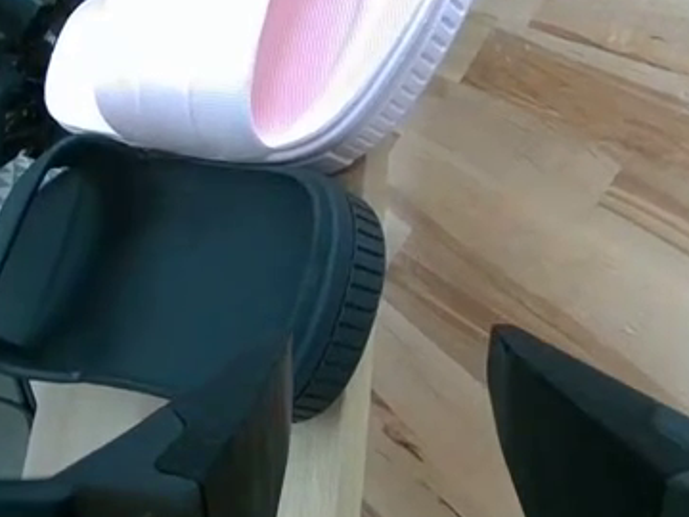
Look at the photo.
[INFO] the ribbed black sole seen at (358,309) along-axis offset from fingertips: 51mm
